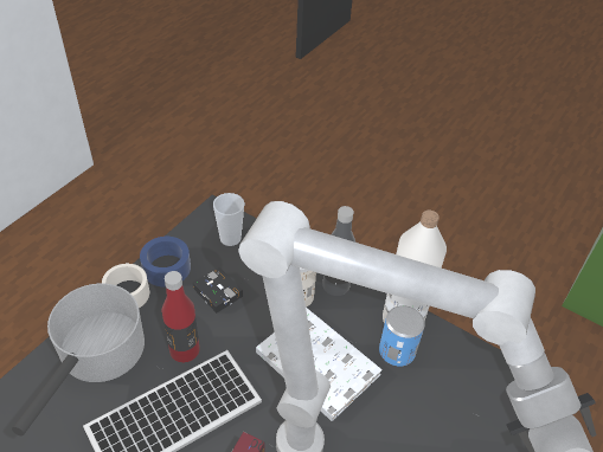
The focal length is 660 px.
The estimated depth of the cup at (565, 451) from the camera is 2.7 ft.
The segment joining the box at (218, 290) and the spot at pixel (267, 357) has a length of 0.6 ft.
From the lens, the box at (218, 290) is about 4.6 ft away.
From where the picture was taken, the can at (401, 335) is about 4.1 ft away.
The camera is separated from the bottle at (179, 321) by 3.9 ft.
